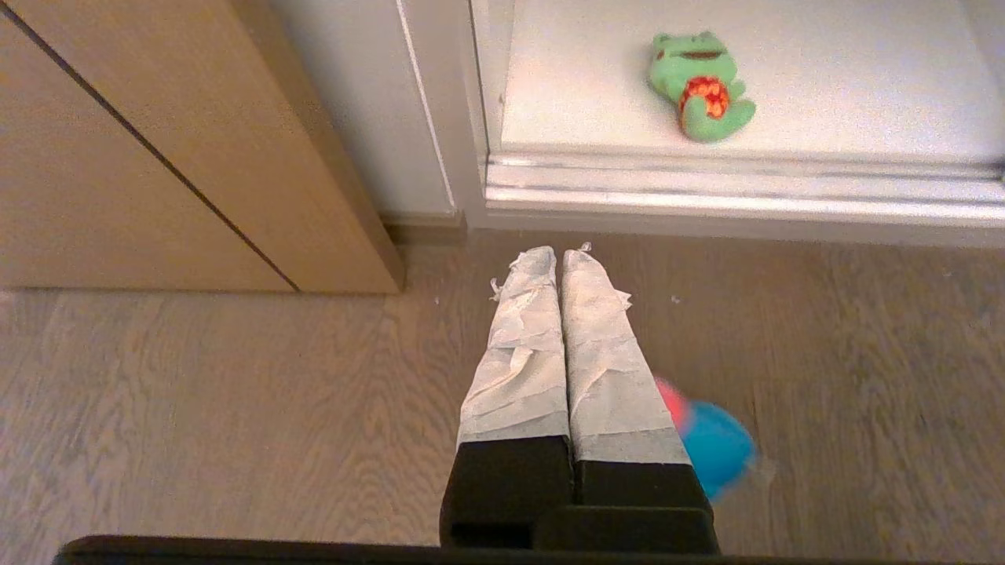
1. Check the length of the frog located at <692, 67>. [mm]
175
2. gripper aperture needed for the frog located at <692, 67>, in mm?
105
